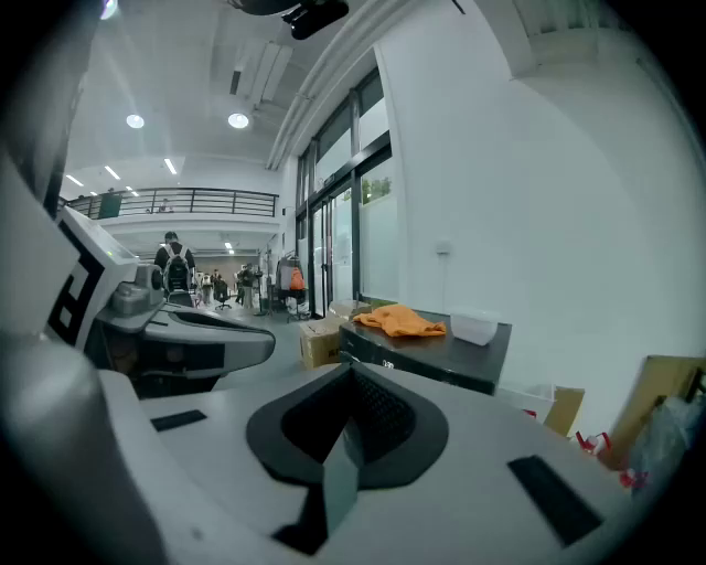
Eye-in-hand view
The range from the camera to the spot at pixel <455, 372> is 32 cm.
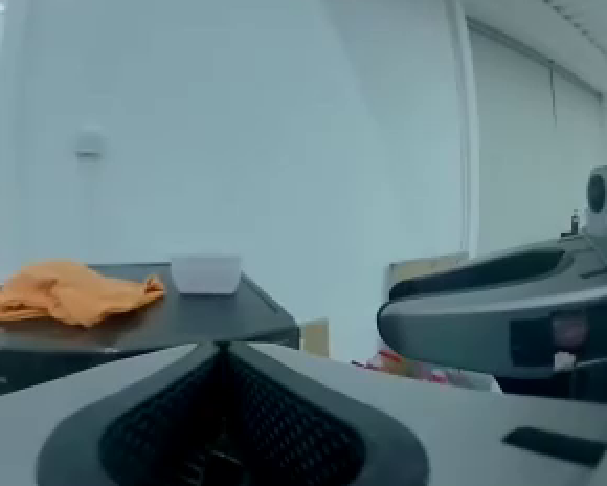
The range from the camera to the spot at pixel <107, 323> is 47 cm.
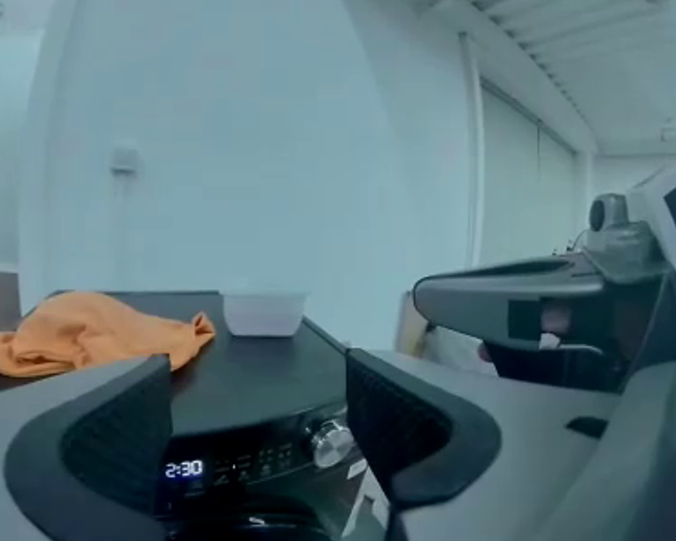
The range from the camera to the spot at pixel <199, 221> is 90 cm.
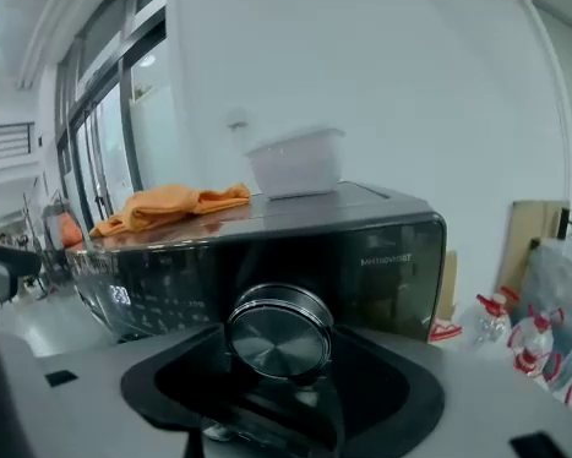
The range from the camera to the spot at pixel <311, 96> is 73 cm.
